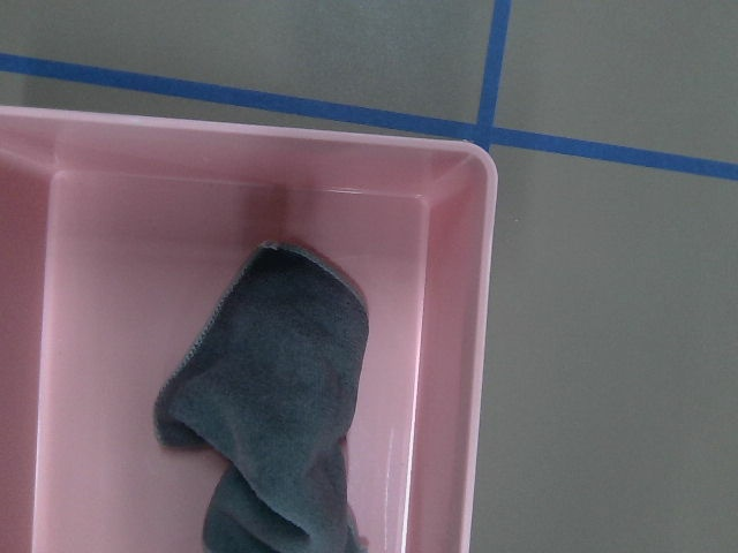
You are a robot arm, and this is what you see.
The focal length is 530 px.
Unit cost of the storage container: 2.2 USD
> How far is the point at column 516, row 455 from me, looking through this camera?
33.5 centimetres
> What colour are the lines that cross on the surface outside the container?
Blue
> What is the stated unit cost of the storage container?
2.2 USD
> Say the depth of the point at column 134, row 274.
31.5 centimetres
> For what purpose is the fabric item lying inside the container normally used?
A cloth of this kind is normally used for wiping or drying surfaces.
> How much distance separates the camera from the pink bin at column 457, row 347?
25.6 centimetres
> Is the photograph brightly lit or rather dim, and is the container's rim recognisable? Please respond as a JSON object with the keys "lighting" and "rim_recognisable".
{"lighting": "rather dim", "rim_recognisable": true}
